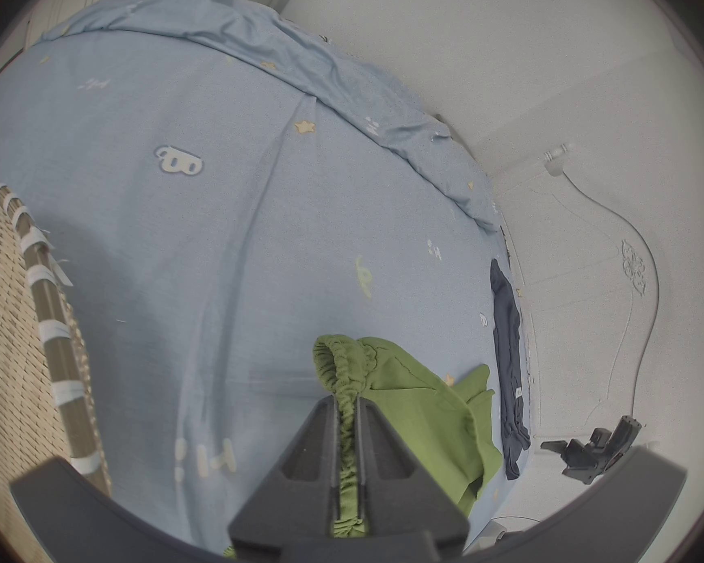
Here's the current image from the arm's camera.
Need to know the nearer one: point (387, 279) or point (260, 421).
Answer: Point (260, 421) sits closer.
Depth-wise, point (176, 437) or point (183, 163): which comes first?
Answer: point (176, 437)
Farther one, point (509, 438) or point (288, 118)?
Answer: Point (509, 438) is more distant.
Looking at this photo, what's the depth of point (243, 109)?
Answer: It's roughly 21.0 centimetres from the lens.
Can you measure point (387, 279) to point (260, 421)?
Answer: About 21.2 centimetres.
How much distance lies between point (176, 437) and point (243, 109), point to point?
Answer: Close to 35.3 centimetres.
